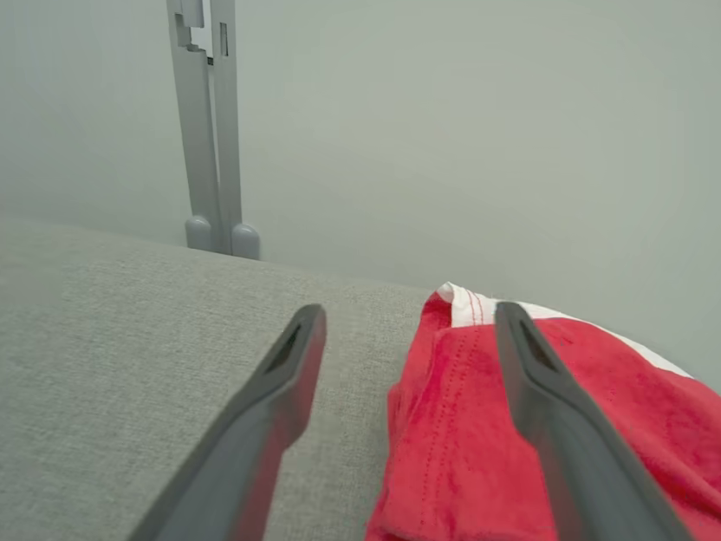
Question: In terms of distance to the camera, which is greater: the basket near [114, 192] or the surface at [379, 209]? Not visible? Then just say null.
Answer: null

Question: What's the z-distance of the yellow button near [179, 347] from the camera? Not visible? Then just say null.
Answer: null

Question: Does this frame include the red folds?
Answer: yep

Question: the depth at the surface at [436, 153]?
Answer: 56.0 cm

